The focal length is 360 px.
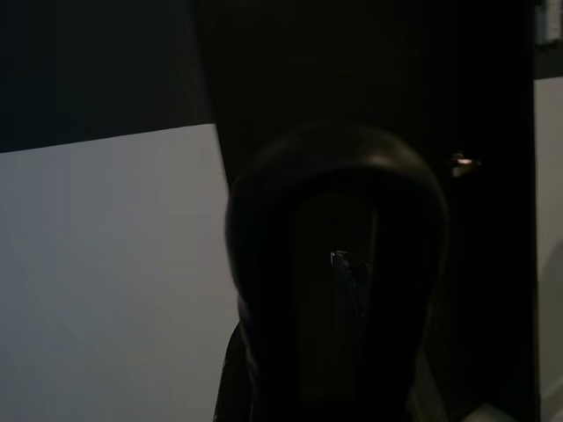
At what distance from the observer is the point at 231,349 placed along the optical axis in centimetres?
7.5

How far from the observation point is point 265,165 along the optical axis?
0.264 ft

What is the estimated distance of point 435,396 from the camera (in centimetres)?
7.0

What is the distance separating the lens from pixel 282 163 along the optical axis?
81mm

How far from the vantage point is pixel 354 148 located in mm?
108

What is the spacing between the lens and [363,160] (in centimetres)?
8.9

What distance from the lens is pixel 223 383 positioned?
0.07 m

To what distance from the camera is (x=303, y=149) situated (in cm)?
9.8

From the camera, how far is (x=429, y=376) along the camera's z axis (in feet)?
0.23
